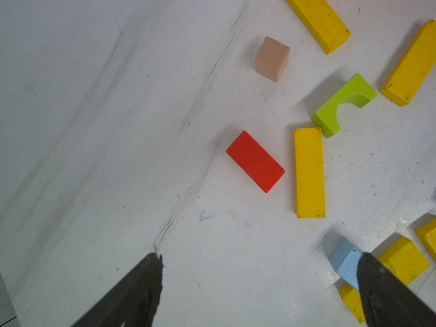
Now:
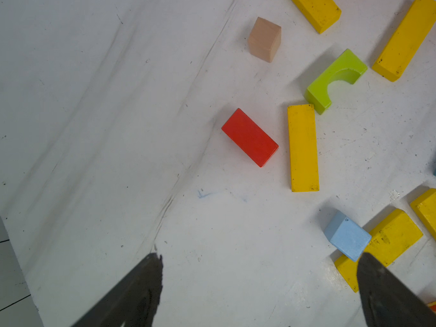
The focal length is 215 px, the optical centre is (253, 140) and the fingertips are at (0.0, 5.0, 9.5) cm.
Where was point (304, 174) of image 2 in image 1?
[310, 200]
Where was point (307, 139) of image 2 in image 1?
[314, 164]
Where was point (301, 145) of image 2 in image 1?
[308, 170]
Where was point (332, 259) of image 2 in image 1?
[337, 287]
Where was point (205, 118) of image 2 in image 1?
[208, 137]
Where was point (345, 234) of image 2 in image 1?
[351, 264]
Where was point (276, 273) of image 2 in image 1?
[279, 300]
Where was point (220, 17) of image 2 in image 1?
[226, 33]
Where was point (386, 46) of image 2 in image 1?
[395, 71]
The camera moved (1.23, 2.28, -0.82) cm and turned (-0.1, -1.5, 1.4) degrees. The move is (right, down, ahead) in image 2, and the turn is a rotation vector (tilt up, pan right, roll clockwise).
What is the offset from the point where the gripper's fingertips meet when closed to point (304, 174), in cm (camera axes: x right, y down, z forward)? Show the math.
In image 1: (310, 200)
Lens distortion: small, but non-square pixels can throw off triangulation
Depth ≈ 23.5 cm
Right of the camera ≈ 5.6 cm
Down from the camera ≈ 3.4 cm
From the fingertips = (right, down, depth) − fingertips = (5.6, 3.4, 23.5) − (0.0, 5.0, 9.5) = (5.6, -1.6, 14.0) cm
Is that point where the fingertips would close? no
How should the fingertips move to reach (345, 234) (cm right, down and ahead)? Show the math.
In image 1: (351, 264)
Lens distortion: small
With the camera's turn undone = (351, 264) rotated by (0.1, 1.5, -1.4) degrees = (361, 263)
Parallax in y = 263 − 234 = 29 px
Pixels from centre = 263 − 140 = 123 px
Depth = (focal length × move down − pixels from centre × move ahead) / parallax = (215 × 2.28 − 123 × (-0.82)) / 29 = (490.2 − (-100.86)) / 29 = 591.06 / 29 = 20.4 cm
Right of the camera ≈ 8.7 cm
Down from the camera ≈ 8.3 cm
From the fingertips = (right, down, depth) − fingertips = (8.7, 8.3, 20.4) − (0.0, 5.0, 9.5) = (8.7, 3.3, 10.9) cm
Is that point where the fingertips would close? no
